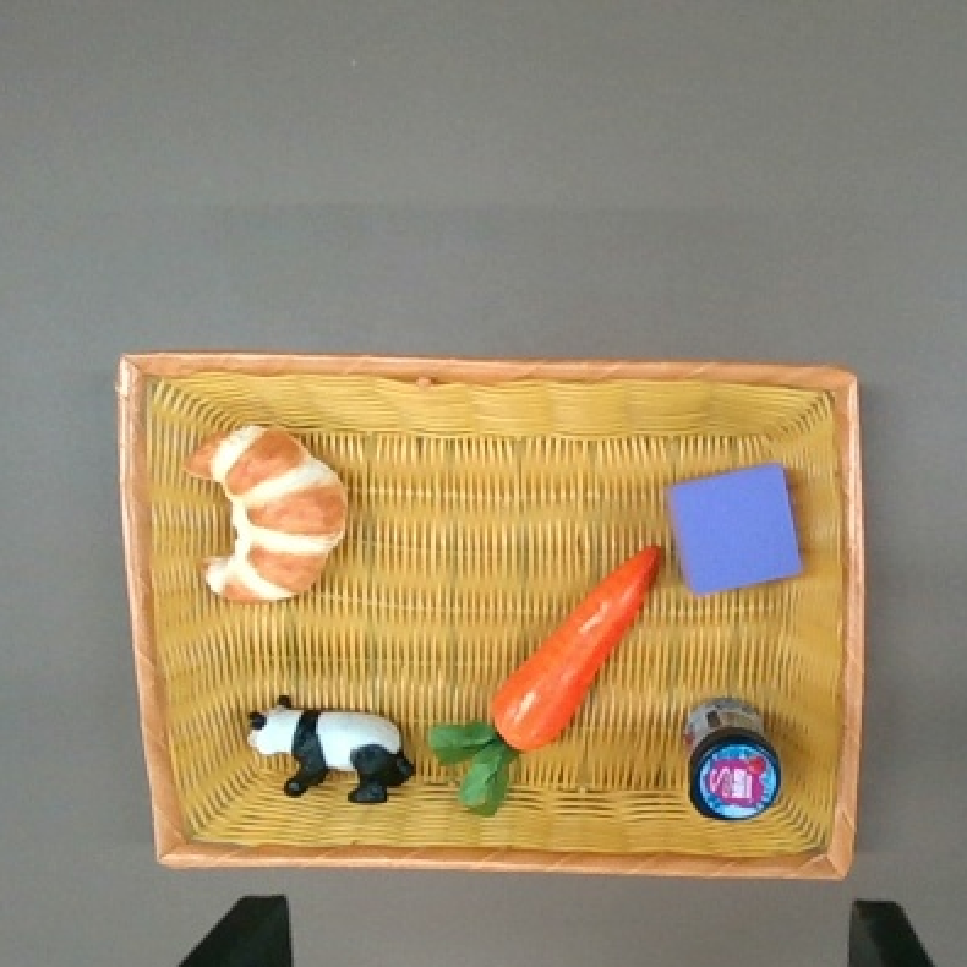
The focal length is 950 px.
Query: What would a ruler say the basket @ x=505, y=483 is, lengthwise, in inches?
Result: 15.5
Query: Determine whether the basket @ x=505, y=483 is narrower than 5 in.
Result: No
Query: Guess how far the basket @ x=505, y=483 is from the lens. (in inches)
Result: 22.2
